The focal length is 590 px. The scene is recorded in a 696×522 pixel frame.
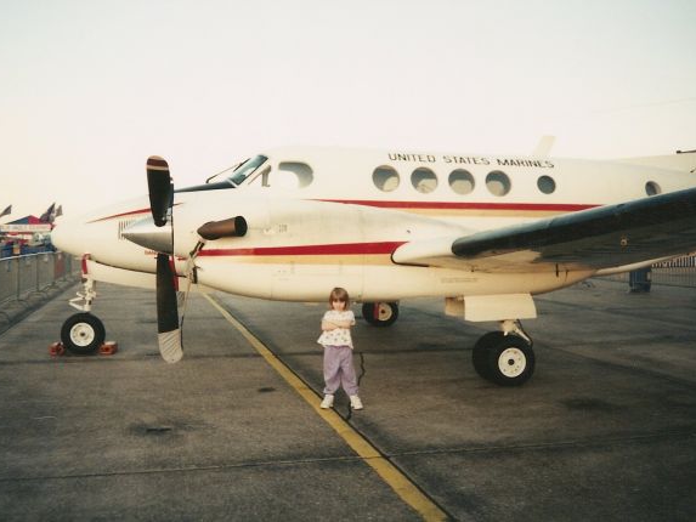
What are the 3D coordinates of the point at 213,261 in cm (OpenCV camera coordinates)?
(-164, 1, 719)

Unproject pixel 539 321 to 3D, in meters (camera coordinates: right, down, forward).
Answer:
(4.45, 1.39, 13.53)

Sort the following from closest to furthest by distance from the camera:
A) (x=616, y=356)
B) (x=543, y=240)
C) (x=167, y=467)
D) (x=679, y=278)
(x=167, y=467) < (x=543, y=240) < (x=616, y=356) < (x=679, y=278)

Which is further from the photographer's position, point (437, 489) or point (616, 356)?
point (616, 356)

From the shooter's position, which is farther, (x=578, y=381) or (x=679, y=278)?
(x=679, y=278)

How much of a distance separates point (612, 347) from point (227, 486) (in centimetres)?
806

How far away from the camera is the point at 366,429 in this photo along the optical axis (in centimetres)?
564

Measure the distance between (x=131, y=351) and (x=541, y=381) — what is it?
6.35 meters

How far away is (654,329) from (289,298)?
28.5 ft

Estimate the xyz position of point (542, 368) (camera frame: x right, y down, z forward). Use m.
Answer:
(2.85, 1.58, 8.56)

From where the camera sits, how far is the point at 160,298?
23.2ft

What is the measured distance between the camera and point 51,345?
9.95 metres

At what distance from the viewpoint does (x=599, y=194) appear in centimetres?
1007

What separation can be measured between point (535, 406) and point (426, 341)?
423 cm

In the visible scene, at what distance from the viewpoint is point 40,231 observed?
66749 mm

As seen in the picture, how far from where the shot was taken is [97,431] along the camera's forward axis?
217 inches

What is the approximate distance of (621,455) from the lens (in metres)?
4.94

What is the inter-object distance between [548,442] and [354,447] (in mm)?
1783

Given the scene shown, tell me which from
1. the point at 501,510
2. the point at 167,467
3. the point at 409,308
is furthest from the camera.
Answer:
the point at 409,308

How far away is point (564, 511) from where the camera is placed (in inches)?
153

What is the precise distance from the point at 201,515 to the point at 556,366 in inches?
251

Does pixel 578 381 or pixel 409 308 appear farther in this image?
pixel 409 308

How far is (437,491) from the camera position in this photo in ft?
13.8
